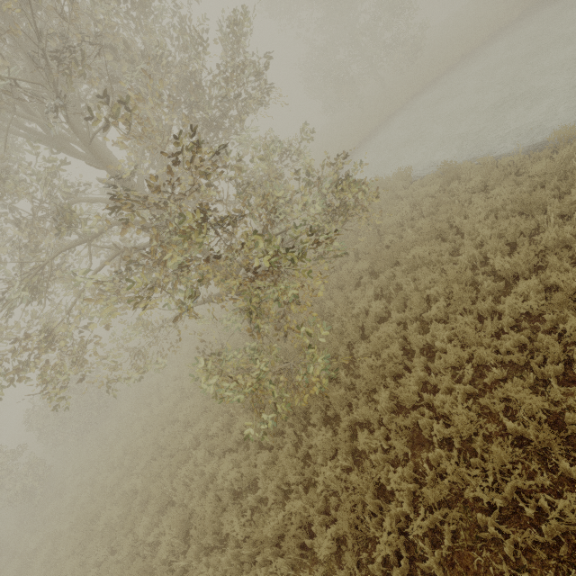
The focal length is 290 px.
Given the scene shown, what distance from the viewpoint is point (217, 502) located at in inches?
296

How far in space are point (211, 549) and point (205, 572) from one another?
3.46 feet

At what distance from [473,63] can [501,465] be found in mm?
25834

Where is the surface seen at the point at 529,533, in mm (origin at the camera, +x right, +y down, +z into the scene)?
(3156, 3203, 3762)

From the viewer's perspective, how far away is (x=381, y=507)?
5453 millimetres

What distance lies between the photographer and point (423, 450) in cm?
555

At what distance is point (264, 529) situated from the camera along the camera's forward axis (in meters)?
6.09

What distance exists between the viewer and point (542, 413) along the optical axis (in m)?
4.92

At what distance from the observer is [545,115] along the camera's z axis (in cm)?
1109

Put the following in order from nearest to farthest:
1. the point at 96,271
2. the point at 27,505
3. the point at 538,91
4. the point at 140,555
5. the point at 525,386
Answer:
1. the point at 525,386
2. the point at 96,271
3. the point at 140,555
4. the point at 538,91
5. the point at 27,505

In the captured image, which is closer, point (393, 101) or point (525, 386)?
point (525, 386)

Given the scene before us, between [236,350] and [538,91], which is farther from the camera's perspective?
[538,91]

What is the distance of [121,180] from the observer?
7.44m

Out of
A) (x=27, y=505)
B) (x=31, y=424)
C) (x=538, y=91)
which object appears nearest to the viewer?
(x=538, y=91)

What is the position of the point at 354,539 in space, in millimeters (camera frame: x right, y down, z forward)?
(1219, 4637, 5309)

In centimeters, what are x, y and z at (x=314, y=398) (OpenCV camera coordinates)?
(70, 289, 755)

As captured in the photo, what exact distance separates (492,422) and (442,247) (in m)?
5.23

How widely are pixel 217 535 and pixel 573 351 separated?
864 cm

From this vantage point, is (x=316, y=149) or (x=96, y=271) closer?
(x=96, y=271)

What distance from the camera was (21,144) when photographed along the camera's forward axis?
351 inches

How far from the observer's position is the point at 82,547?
9.59m

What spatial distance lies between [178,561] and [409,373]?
24.1ft
